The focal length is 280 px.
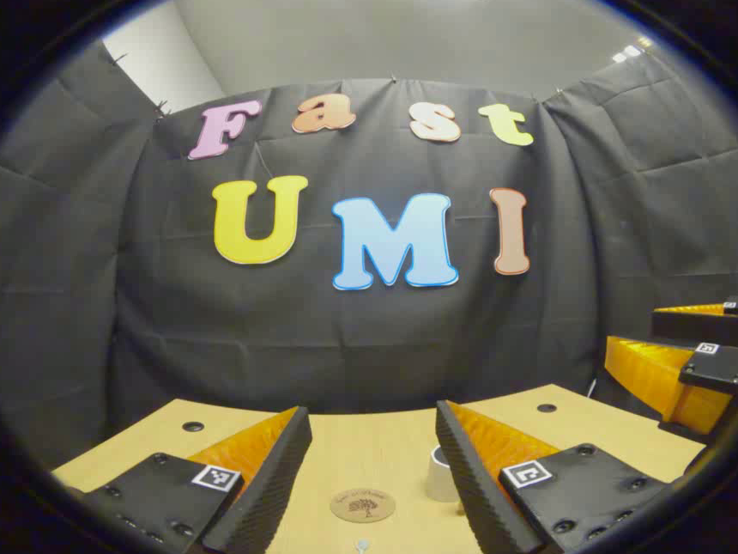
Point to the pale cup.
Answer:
[439,476]

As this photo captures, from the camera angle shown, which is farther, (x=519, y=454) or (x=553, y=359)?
(x=553, y=359)

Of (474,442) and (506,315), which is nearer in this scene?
(474,442)

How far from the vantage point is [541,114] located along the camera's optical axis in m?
0.724

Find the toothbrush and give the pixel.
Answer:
(361, 549)

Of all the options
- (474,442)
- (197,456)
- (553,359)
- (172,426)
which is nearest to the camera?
(197,456)

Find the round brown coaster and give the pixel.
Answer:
[361, 506]

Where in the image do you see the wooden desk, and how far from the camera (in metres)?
(372,447), 0.437 metres

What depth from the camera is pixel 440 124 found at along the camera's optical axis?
725 millimetres

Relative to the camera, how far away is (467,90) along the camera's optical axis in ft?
2.440

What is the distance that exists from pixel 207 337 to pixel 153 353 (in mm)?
256

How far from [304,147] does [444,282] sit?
1.946 ft

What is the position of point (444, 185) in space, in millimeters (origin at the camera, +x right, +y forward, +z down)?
(212, 711, -294)

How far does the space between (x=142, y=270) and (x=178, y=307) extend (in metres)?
0.215

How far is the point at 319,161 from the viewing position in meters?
0.708

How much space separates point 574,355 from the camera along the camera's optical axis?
62.5 centimetres

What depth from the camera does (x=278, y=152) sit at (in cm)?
70.7

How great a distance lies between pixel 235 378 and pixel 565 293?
992mm

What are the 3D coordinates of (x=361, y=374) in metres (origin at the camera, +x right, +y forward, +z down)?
(-0.020, 0.672, 0.289)

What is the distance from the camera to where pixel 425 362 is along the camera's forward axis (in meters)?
0.679

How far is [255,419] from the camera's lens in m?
0.538
